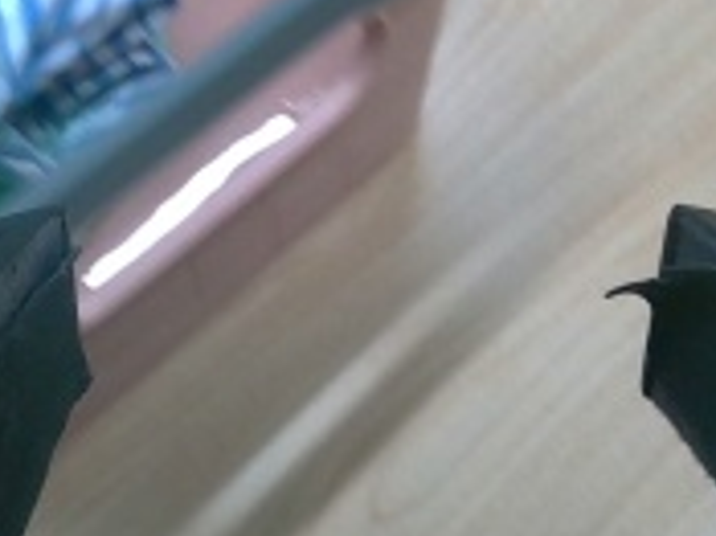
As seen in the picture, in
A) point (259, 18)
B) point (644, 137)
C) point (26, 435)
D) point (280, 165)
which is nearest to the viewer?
point (26, 435)

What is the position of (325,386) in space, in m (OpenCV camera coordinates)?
(-0.008, 0.028, 0.207)

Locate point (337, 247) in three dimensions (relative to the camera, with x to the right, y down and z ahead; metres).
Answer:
(-0.005, -0.005, 0.225)

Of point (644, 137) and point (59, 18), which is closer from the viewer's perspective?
point (59, 18)

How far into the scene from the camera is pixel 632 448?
0.201 meters

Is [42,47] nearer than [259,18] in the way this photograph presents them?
No

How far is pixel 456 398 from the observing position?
0.676 ft

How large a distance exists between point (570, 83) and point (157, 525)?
16.1 centimetres

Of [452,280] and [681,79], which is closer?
[452,280]

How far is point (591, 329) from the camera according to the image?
21.5cm

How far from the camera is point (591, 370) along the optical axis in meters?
0.210

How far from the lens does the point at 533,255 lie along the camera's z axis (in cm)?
22.5

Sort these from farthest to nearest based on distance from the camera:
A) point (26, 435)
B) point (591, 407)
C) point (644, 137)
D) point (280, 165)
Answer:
1. point (644, 137)
2. point (591, 407)
3. point (280, 165)
4. point (26, 435)

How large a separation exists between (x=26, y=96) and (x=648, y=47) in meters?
0.172

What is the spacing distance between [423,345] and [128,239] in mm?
81

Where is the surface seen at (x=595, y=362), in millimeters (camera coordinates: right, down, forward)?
(55, 22, 211)

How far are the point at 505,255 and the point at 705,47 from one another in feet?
0.306

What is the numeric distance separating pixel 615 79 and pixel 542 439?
10.9 centimetres

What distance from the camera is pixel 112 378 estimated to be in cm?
19.2

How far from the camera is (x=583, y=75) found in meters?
0.254

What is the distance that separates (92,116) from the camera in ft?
0.666

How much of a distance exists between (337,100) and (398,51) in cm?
2.9

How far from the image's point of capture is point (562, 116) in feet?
0.810
